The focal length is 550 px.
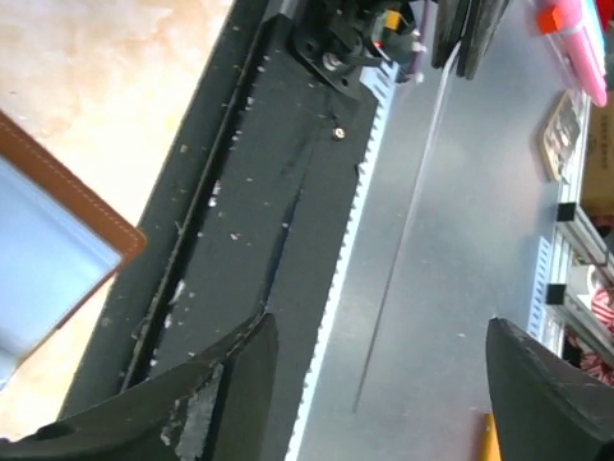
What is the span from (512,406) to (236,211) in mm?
273

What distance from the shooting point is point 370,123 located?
0.459 meters

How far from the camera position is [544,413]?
0.085m

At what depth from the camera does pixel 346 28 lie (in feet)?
1.423

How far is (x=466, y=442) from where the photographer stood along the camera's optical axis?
21.16 inches

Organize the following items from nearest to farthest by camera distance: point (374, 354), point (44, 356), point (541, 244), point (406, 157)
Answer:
1. point (44, 356)
2. point (374, 354)
3. point (406, 157)
4. point (541, 244)

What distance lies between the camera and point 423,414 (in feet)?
1.595

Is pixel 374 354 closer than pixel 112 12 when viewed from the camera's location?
No

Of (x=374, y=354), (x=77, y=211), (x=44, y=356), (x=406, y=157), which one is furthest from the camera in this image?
(x=406, y=157)

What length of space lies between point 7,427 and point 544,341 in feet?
2.056

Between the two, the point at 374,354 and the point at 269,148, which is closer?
the point at 269,148

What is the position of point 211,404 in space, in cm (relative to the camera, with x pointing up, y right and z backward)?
(-2.9, -1.6, -9.2)

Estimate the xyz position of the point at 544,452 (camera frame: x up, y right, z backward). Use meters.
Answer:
(-0.037, 0.039, -0.085)

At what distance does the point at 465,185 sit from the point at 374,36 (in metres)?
0.190

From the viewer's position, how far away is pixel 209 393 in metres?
0.093

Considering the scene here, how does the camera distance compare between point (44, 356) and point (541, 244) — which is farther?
point (541, 244)

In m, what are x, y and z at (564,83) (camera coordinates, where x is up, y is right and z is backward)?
(0.224, 0.391, -0.806)

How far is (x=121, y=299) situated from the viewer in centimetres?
30.7

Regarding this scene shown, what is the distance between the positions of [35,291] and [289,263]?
0.553 feet

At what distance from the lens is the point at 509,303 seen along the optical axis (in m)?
0.630

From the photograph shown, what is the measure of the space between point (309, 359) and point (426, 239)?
184 millimetres

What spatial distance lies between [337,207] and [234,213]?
0.094 metres

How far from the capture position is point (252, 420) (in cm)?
11.9
